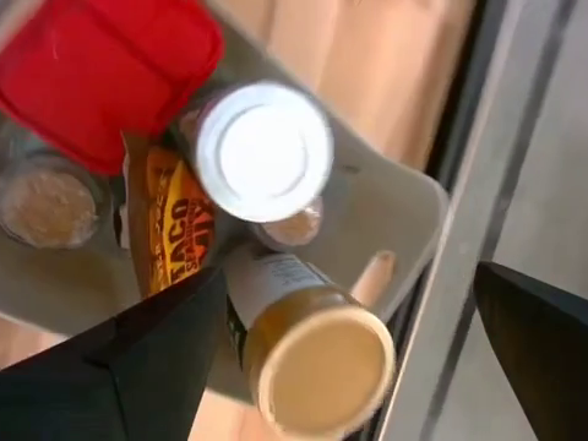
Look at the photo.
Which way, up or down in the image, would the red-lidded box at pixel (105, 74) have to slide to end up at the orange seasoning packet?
Down

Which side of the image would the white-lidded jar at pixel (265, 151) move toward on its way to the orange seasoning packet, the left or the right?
Left

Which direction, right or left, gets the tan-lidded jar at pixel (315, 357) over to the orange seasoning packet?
Left

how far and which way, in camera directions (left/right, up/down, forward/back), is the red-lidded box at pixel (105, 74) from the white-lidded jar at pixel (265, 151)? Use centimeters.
Left: 5.0 cm, up: 2.4 cm and back: 0.3 cm

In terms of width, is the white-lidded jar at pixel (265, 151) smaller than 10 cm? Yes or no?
Yes

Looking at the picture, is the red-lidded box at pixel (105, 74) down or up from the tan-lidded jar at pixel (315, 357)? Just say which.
Up

